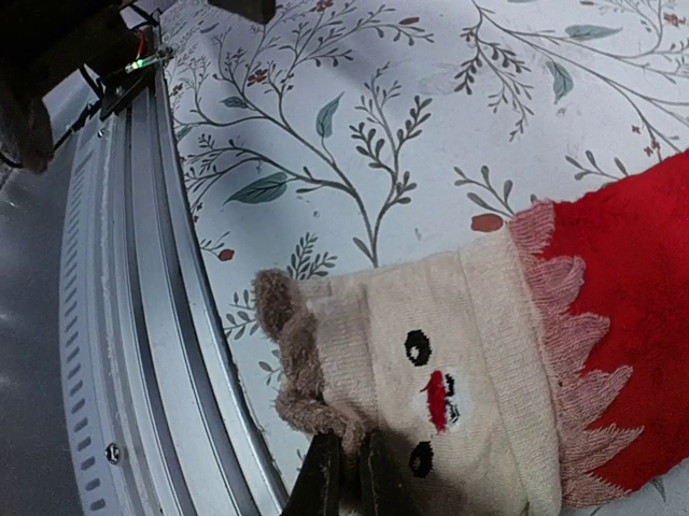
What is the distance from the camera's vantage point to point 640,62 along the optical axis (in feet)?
0.358

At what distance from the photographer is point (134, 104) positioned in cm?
27.9

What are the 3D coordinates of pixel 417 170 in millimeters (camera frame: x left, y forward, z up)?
(-26, 131, 31)

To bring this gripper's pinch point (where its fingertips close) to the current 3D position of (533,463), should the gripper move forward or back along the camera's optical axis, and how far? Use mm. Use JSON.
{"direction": "back", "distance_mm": 29}

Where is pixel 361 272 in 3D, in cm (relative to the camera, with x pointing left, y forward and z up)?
(-0.5, 11.6, -0.5)

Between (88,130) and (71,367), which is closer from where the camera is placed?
(71,367)

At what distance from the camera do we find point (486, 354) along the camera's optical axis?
0.080 meters

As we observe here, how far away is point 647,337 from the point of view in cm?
6.5

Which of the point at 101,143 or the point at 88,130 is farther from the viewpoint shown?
the point at 88,130

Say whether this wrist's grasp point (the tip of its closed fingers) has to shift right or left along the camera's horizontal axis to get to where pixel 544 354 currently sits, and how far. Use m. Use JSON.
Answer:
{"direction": "right", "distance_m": 0.043}

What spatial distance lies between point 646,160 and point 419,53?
11.4 cm

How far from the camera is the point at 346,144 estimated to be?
14.9 centimetres

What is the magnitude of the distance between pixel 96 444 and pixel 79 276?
112mm

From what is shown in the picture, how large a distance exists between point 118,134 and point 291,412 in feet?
0.945

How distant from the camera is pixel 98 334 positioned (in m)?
0.165

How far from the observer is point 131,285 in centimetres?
17.1

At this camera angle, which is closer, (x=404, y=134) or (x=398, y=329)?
(x=398, y=329)

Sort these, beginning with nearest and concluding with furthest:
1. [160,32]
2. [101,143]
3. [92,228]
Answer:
[92,228], [101,143], [160,32]

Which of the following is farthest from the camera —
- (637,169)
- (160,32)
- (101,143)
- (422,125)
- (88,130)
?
(160,32)

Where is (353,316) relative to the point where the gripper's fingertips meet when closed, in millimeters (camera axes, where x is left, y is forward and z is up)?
(-1, 11, 35)

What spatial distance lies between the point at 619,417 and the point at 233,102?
0.753 ft

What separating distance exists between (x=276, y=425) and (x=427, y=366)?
0.188 feet

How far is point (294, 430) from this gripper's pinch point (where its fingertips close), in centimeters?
2.4

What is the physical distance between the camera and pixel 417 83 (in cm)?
14.9

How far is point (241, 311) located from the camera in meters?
0.136

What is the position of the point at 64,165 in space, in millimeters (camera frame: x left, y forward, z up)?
(302, 304, 97)

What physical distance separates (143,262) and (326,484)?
0.508 feet
